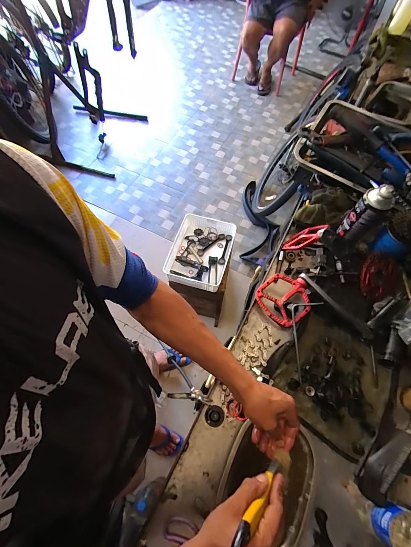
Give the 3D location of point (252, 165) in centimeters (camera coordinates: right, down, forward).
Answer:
(37.7, -85.8, 209.8)

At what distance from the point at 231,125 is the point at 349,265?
2086mm

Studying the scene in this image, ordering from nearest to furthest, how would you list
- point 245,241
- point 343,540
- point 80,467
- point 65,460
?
point 65,460, point 80,467, point 343,540, point 245,241

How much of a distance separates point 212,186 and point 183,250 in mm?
947

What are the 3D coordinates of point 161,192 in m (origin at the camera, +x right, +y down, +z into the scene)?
(-0.320, -0.598, 1.940)

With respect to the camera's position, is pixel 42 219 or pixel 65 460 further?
pixel 65 460

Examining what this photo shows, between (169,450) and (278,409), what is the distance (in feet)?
3.325

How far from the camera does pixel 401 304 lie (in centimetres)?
58.7

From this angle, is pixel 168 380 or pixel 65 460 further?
pixel 168 380

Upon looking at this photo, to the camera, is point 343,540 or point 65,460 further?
point 343,540

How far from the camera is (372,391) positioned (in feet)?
1.794

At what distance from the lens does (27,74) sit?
6.806 ft

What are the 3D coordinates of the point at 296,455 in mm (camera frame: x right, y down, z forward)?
(176, 352, 511)

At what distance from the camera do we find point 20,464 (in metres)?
0.219

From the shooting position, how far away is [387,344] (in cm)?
57.1

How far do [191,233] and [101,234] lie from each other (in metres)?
0.955

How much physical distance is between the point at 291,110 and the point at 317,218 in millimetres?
2149

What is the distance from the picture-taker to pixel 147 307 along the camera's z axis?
43.8 cm

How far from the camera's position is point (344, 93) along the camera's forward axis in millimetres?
1106

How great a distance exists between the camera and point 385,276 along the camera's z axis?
69.3 cm

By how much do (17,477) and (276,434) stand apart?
0.382 m

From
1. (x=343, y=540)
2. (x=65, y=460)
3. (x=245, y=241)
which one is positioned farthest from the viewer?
(x=245, y=241)

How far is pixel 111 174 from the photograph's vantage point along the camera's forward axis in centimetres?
201.6
